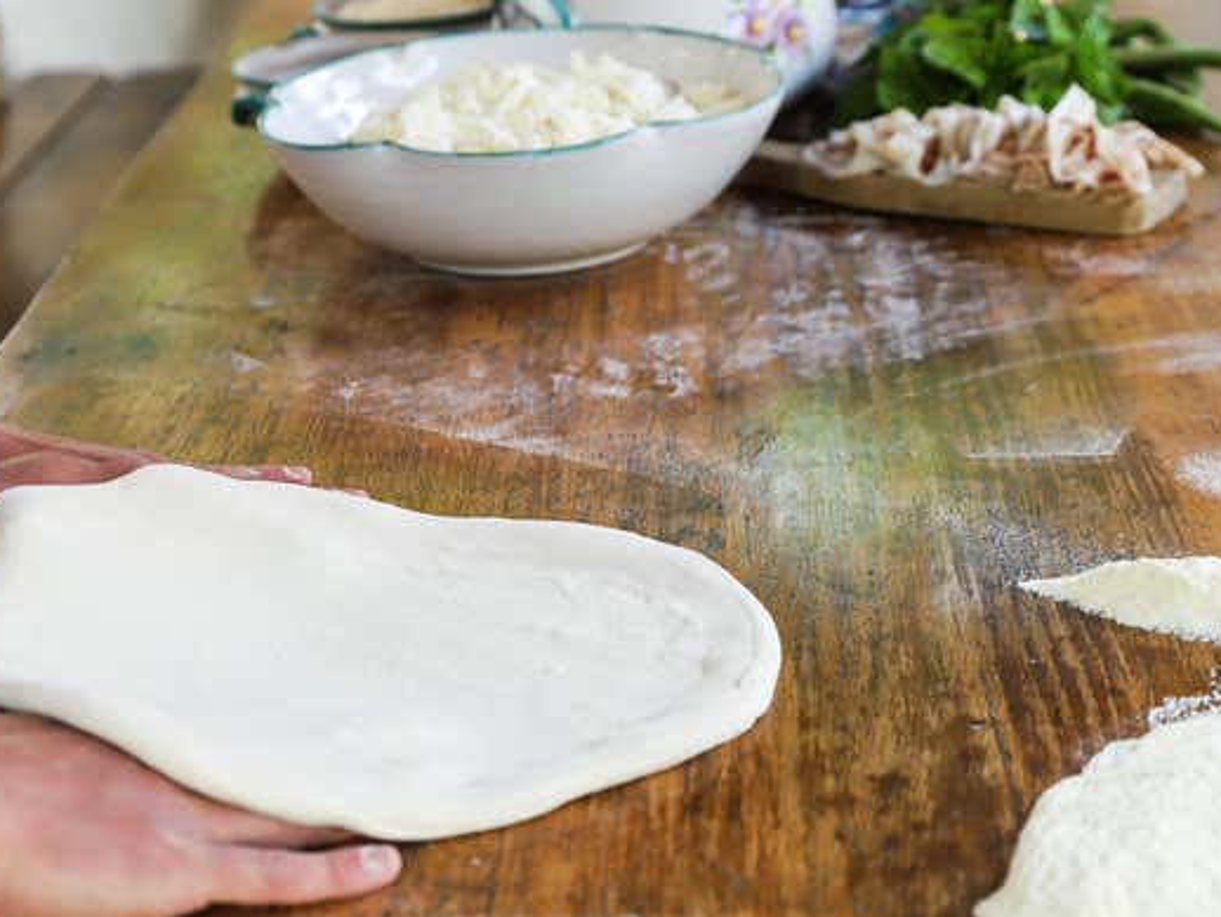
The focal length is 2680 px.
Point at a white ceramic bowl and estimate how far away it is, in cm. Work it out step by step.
Position in the image: (531, 182)
Endpoints: (281, 163), (762, 135)
Span in pixels = √((762 - 281)² + (163 - 135)²) = 482 px
Physical span ≈ 24.7 cm
Depth = focal length × physical span / span in pixels = 2680 × 24.7 / 482 = 137.3 cm
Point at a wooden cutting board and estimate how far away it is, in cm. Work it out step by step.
Position in the image: (967, 194)
Endpoints: (741, 175), (1170, 213)
Span in pixels = √((1170 - 741)² + (213 - 175)²) = 431 px
Physical span ≈ 23.4 cm
Depth = focal length × physical span / span in pixels = 2680 × 23.4 / 431 = 145.5 cm
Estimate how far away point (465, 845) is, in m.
1.006
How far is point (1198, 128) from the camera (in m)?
1.566
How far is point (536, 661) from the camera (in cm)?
107.1
